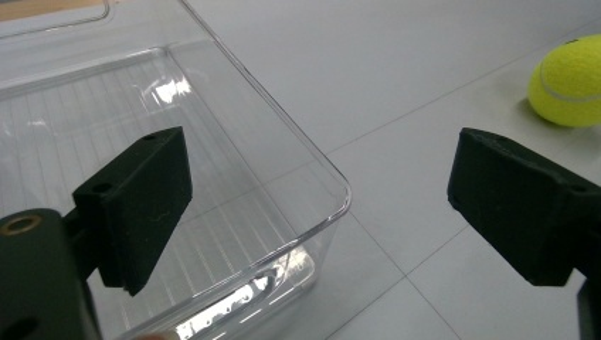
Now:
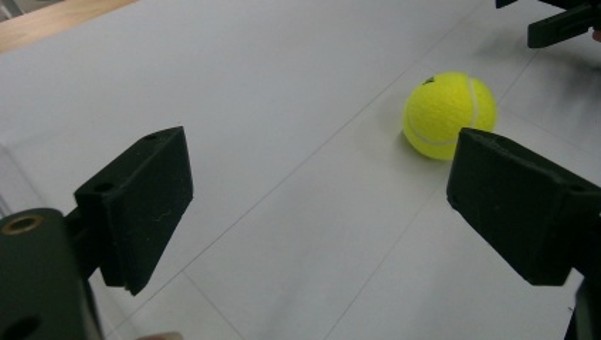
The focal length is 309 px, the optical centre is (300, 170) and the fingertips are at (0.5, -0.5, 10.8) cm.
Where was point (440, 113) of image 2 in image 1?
[585, 66]
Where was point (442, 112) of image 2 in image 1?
[588, 65]
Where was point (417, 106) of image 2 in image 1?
[555, 62]
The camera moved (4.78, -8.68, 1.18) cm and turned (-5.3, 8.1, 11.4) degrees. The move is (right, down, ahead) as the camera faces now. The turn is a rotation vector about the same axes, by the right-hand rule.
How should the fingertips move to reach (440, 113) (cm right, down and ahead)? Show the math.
In image 1: (585, 66)
Lens distortion: small
Corrected for the turn = (585, 66) rotated by (5.3, -8.1, -11.4) degrees = (497, -1)
Parallax in y = -1 − 113 = -114 px
Pixels from centre = -1 − 170 = -171 px
Depth = (focal length × move down − pixels from centre × move ahead) / parallax = (309 × (-8.68) − (-171) × 1.18) / (-114) = (-2682.12 − (-201.78)) / (-114) = -2480.34 / (-114) = 21.8 cm
Right of the camera = (x − centre x) × depth / focal length = (440 − 300) × 21.8 / 309 = 9.9 cm
Down from the camera = (y − centre y) × depth / focal length = (113 − 170) × 21.8 / 309 = -4.0 cm
Offset = (right, down, depth) − fingertips = (9.9, -4.0, 21.8) − (0.5, -0.5, 10.8) = (9.4, -3.5, 11.0) cm
Between the fingers? no
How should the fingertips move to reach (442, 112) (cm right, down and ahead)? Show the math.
In image 1: (588, 65)
Lens distortion: small
Corrected for the turn = (588, 65) rotated by (5.3, -8.1, -11.4) degrees = (499, -3)
Parallax in y = -3 − 112 = -115 px
Pixels from centre = -3 − 170 = -173 px
Depth = (focal length × move down − pixels from centre × move ahead) / parallax = (309 × (-8.68) − (-173) × 1.18) / (-115) = (-2682.12 − (-204.14)) / (-115) = -2477.98 / (-115) = 21.5 cm
Right of the camera = (x − centre x) × depth / focal length = (442 − 300) × 21.5 / 309 = 9.9 cm
Down from the camera = (y − centre y) × depth / focal length = (112 − 170) × 21.5 / 309 = -4.0 cm
Offset = (right, down, depth) − fingertips = (9.9, -4.0, 21.5) − (0.5, -0.5, 10.8) = (9.4, -3.5, 10.7) cm
Between the fingers? no
